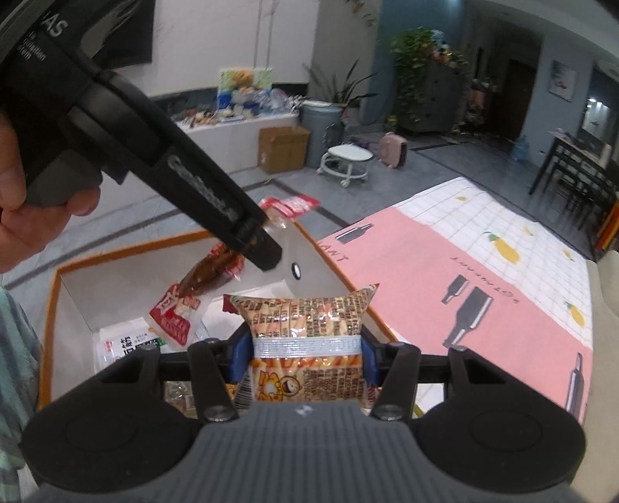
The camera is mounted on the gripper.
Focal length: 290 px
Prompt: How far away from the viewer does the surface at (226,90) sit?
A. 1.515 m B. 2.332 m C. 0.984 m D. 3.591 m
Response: A

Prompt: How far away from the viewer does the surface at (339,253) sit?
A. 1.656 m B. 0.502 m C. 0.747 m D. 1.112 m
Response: B

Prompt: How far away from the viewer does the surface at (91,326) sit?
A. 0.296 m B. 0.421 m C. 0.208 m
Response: A

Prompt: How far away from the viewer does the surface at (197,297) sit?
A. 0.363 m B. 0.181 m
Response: B

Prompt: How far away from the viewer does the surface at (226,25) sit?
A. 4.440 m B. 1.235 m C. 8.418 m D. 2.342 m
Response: B

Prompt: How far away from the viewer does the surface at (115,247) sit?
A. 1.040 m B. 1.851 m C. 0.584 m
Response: A

